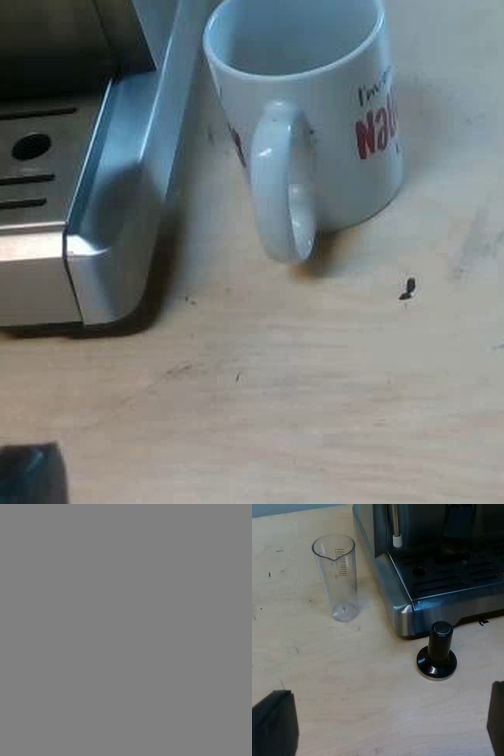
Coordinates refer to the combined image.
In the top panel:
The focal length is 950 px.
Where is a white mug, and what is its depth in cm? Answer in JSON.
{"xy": [320, 119], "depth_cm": 41.3}
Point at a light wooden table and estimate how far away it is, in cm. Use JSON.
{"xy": [448, 400], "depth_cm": 39.5}
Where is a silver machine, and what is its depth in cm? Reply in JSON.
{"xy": [120, 221], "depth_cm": 41.9}
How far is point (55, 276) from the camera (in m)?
0.413
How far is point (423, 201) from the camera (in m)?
0.473
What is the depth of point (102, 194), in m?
0.427
